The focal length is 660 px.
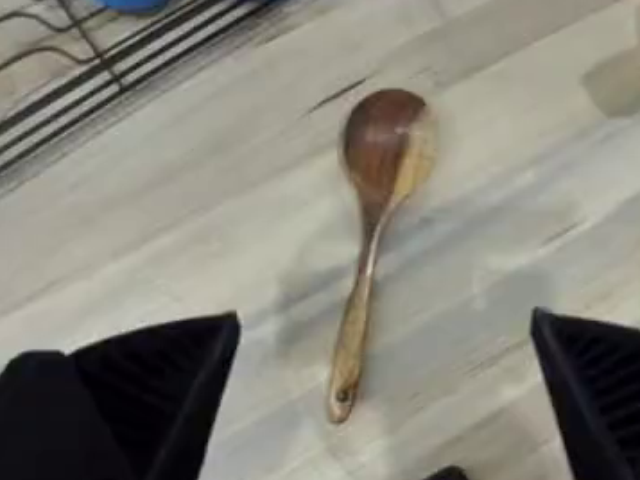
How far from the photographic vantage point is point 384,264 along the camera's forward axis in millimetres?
477

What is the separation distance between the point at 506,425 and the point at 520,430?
1.2 centimetres

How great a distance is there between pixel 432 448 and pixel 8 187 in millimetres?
351

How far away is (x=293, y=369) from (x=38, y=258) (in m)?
0.19

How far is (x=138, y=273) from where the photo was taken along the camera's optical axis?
1.544ft

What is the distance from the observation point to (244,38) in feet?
1.60

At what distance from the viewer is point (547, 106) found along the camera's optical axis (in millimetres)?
492

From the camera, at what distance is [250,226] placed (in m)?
0.48

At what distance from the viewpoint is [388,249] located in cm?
47.8

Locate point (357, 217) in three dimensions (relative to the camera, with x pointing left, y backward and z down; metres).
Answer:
(-0.028, -0.479, -0.016)

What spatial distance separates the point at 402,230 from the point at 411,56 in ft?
0.43

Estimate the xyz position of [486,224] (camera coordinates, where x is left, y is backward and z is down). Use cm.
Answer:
(-12.5, -48.2, -1.1)

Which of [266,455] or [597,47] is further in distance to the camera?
[597,47]

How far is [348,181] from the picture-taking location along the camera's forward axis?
482mm

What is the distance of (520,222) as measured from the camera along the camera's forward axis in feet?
1.58

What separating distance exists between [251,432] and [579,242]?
27.9 centimetres

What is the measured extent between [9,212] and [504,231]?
35.1 centimetres

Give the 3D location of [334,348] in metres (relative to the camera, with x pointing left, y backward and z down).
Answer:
(-0.011, -0.470, 0.078)

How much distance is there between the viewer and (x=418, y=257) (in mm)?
478
